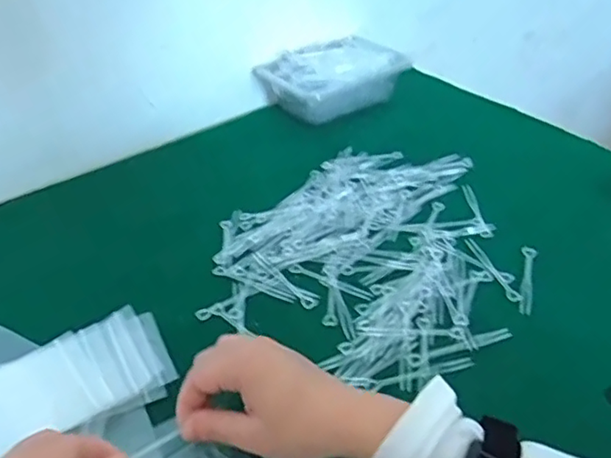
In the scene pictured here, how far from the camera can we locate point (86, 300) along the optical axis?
3.093 feet

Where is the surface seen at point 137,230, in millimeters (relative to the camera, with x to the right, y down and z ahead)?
(-274, 2, 965)

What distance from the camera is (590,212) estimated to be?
0.644 meters

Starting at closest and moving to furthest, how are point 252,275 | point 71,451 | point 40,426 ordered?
1. point 71,451
2. point 40,426
3. point 252,275

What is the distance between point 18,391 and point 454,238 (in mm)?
395

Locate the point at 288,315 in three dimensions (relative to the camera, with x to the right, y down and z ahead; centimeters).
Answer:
(-1.5, 7.3, 50.0)

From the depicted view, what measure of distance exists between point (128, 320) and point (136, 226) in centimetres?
50.6

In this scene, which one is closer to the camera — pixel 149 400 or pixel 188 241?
pixel 149 400

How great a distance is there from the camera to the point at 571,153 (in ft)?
2.218

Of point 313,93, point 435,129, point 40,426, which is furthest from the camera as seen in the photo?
point 435,129

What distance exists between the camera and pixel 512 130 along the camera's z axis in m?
0.731

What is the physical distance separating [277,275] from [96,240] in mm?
518

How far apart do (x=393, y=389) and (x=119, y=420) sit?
0.653 feet

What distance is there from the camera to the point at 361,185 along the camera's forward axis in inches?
25.10

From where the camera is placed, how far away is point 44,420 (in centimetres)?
41.2

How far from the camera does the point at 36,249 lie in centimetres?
91.5

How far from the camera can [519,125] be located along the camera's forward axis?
728 millimetres

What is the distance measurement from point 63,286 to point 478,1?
1.168 m

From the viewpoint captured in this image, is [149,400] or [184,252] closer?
[149,400]

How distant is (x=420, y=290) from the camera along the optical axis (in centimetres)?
50.9

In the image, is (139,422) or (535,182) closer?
(139,422)

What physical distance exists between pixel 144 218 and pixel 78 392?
1.865ft

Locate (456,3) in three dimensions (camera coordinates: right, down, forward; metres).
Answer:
(0.379, -0.569, 1.491)
